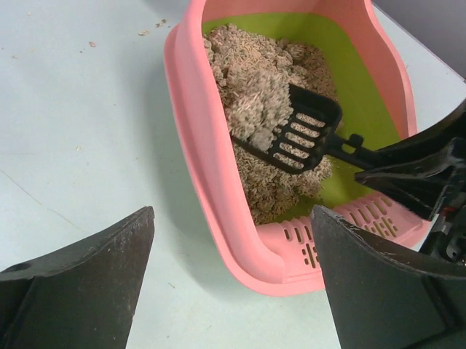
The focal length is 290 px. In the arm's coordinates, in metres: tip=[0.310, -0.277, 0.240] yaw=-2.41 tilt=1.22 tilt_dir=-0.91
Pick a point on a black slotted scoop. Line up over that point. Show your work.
Black slotted scoop: pixel (301, 142)
Going straight down, the gripper lands at: (201, 248)
Gap right in the image: about 0.101 m
Gap up in the image: about 0.107 m
Image right, in the arm's axes = (cos(yaw), sin(yaw)) = (cos(-2.41), sin(-2.41)) = (-0.744, -0.668)
Image up, in the arm's axes = (-sin(yaw), cos(yaw)) = (0.668, -0.744)
Move = gap right * image right + gap up * image up = 0.101 * (-0.744, -0.668) + 0.107 * (0.668, -0.744) = (-0.004, -0.147) m
Goal = tip + move = (0.310, -0.277) + (-0.004, -0.147) = (0.306, -0.424) m
Length of the move = sqrt((-0.004)^2 + (-0.147)^2) = 0.147 m
Already lined up (within 0.02 m)? 0.147 >= 0.02, so no
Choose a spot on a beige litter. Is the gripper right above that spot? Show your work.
Beige litter: pixel (261, 59)
Going straight down, the gripper lands at: (201, 248)
Gap right in the image: about 0.075 m
Gap up in the image: about 0.262 m
Image right, in the arm's axes = (cos(yaw), sin(yaw)) = (cos(-2.41), sin(-2.41)) = (-0.744, -0.668)
Image up, in the arm's axes = (-sin(yaw), cos(yaw)) = (0.668, -0.744)
Move = gap right * image right + gap up * image up = 0.075 * (-0.744, -0.668) + 0.262 * (0.668, -0.744) = (0.119, -0.245) m
Goal = tip + move = (0.310, -0.277) + (0.119, -0.245) = (0.429, -0.522) m
Length of the move = sqrt(0.119^2 + (-0.245)^2) = 0.272 m
Lined up (within 0.02 m)? 0.272 >= 0.02, so no
